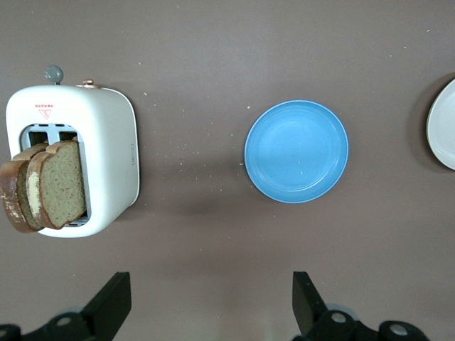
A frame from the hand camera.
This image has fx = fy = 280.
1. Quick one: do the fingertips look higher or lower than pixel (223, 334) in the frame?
In the frame, the fingertips appear higher than pixel (223, 334).
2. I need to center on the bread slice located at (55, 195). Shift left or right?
The bread slice located at (55, 195)? left.
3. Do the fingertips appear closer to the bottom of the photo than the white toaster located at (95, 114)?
Yes.
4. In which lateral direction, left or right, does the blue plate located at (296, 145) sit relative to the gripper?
Easy: right.
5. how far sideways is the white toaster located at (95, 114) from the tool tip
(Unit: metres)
0.177 m to the left.
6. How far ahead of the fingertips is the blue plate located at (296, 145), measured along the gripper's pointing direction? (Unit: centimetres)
Roughly 38.3 cm ahead of the tips.
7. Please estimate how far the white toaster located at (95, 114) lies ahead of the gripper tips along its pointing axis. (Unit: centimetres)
That'd be 22.9 cm.
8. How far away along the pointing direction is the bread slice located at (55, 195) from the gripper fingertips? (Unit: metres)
0.185 m from the fingertips.
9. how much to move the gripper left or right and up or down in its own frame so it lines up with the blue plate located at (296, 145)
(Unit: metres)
It's 0.139 m to the right and 0.083 m up.
